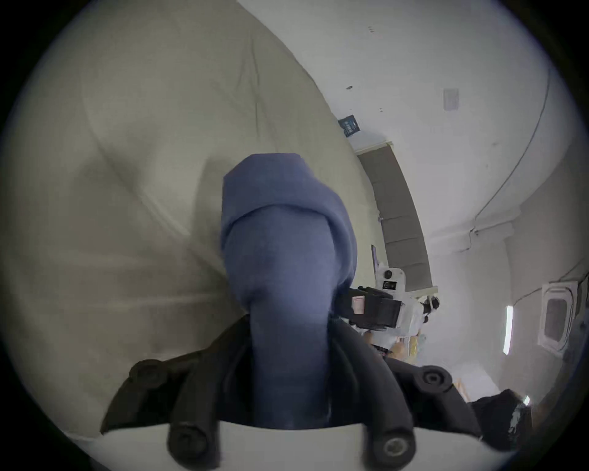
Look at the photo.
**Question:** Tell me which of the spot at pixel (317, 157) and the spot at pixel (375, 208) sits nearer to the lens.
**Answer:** spot at pixel (317, 157)

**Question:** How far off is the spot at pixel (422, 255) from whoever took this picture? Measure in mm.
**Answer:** 886

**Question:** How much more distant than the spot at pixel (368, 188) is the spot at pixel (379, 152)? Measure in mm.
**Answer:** 183

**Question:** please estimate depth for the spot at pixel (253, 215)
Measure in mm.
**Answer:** 83

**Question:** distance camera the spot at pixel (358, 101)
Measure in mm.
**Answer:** 885

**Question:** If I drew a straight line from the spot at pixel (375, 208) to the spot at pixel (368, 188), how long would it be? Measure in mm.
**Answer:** 135

